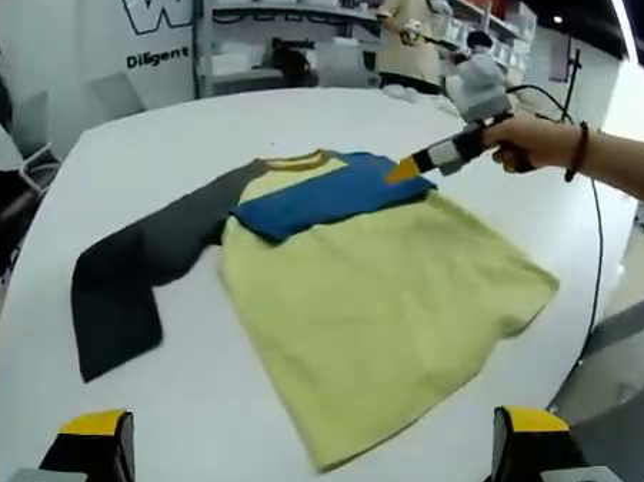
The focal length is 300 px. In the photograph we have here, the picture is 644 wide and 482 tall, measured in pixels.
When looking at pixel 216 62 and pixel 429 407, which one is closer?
pixel 429 407

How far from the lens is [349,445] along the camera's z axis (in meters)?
0.168

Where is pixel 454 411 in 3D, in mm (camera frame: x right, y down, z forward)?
(104, 128, 190)

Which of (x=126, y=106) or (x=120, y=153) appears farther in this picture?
(x=126, y=106)

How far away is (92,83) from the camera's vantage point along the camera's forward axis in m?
1.220

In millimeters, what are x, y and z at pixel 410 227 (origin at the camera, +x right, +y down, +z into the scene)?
(112, -19, 373)

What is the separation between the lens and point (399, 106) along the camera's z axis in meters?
1.018

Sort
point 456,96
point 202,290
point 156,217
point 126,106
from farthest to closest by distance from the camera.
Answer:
point 126,106
point 156,217
point 456,96
point 202,290

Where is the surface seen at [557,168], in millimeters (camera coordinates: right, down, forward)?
(816, -283, 803)

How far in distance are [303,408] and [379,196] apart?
1.012 feet

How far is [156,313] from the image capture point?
23.7cm

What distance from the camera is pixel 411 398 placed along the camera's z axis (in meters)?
0.198

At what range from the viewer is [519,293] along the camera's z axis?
0.976 ft

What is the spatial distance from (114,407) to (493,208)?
0.565m

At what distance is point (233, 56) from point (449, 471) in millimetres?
2296

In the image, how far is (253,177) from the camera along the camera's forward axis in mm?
440

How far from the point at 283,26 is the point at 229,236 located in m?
2.833

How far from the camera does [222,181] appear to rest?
1.411 feet

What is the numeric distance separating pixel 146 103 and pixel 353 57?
1.697 meters

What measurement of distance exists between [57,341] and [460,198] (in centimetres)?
57.4

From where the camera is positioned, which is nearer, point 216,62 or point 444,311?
point 444,311

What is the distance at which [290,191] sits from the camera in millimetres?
408

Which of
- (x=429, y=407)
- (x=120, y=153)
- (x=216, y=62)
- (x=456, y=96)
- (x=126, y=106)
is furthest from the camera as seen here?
(x=216, y=62)
